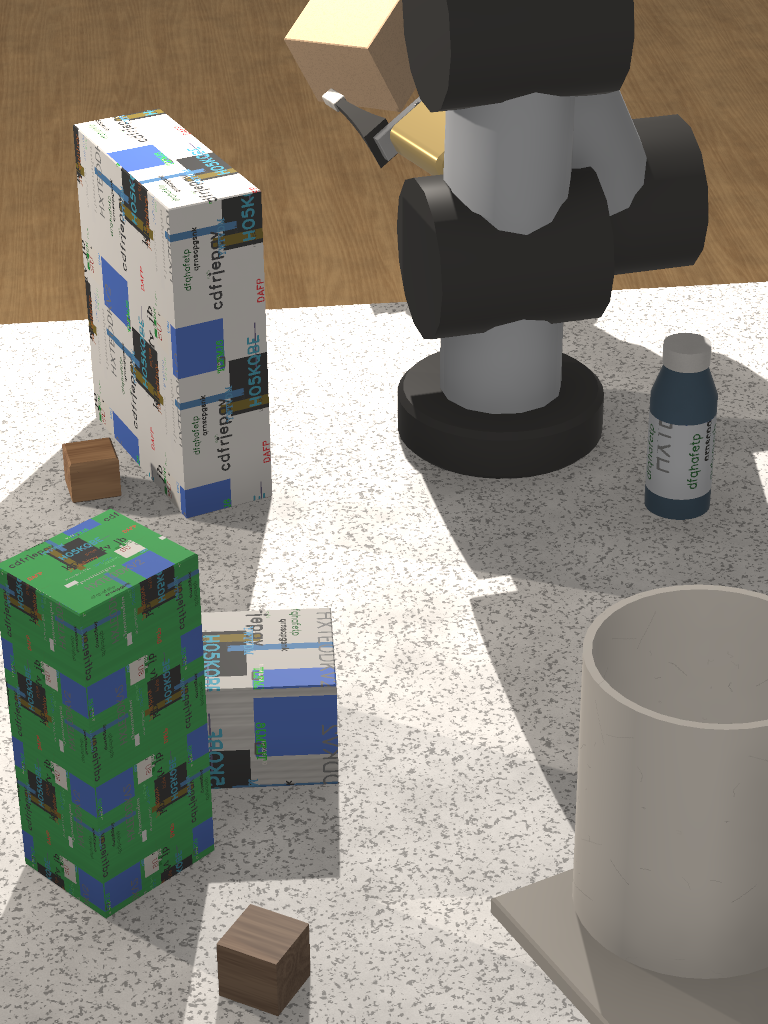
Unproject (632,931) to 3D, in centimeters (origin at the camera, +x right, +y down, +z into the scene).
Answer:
(8.2, 13.8, 77.0)

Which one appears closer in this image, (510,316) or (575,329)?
(510,316)

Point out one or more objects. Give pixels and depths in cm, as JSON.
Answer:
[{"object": "box", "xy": [107, 708], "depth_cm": 111.7}]

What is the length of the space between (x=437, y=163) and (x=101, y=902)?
710 mm

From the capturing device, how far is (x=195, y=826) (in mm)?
1199

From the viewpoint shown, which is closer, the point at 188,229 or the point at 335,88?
the point at 188,229

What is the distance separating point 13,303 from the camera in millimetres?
3486

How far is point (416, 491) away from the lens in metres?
1.536

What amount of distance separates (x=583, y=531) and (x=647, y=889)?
0.743m

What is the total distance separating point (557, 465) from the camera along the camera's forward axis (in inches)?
61.07

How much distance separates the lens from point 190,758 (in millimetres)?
1177

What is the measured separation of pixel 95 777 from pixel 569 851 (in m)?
0.255

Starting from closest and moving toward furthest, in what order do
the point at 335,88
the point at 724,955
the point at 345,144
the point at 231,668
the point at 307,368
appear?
the point at 724,955 < the point at 231,668 < the point at 307,368 < the point at 335,88 < the point at 345,144

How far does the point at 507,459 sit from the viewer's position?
1538 mm

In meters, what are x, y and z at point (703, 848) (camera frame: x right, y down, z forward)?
(0.101, 0.106, 0.742)

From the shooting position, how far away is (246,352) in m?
1.470

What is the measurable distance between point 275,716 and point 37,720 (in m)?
0.148

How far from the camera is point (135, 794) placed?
1.155 meters
